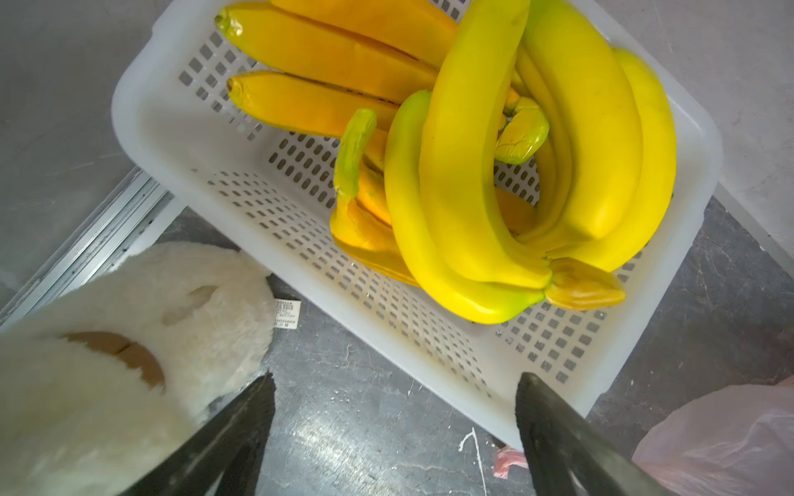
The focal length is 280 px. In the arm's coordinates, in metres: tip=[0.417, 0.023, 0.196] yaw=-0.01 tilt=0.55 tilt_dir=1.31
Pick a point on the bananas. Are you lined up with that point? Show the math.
Bananas: pixel (463, 172)
Going straight down, the gripper lands at: (378, 333)
Gap right in the picture ≈ 0.043 m
Gap up in the picture ≈ 0.086 m
Picture right, in the arm's axes = (cos(yaw), sin(yaw)) = (cos(-0.01), sin(-0.01)) = (1.000, -0.010)
Picture up, in the arm's axes = (-sin(yaw), cos(yaw)) = (0.010, 1.000)
Move = gap right × picture right + gap up × picture up = 0.043 × (1.000, -0.010) + 0.086 × (0.010, 1.000) = (0.044, 0.086) m
Target = tip + move = (0.417, 0.023) + (0.044, 0.086) = (0.461, 0.109) m
Length of the move = √(0.044² + 0.086²) = 0.097 m
Lined up (within 0.02 m)? 0.097 ≥ 0.02, so no
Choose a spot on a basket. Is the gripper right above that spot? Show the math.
Basket: pixel (240, 142)
Going straight down, the gripper lands at: (378, 333)
Gap right in the picture ≈ -0.105 m
Gap up in the picture ≈ 0.130 m
Picture right, in the arm's axes = (cos(yaw), sin(yaw)) = (cos(-0.01), sin(-0.01)) = (1.000, -0.010)
Picture up, in the arm's axes = (-sin(yaw), cos(yaw)) = (0.010, 1.000)
Move = gap right × picture right + gap up × picture up = -0.105 × (1.000, -0.010) + 0.130 × (0.010, 1.000) = (-0.104, 0.131) m
Target = tip + move = (0.417, 0.023) + (-0.104, 0.131) = (0.313, 0.154) m
Length of the move = √((-0.104)² + 0.131²) = 0.167 m
Lined up (within 0.02 m)? 0.167 ≥ 0.02, so no
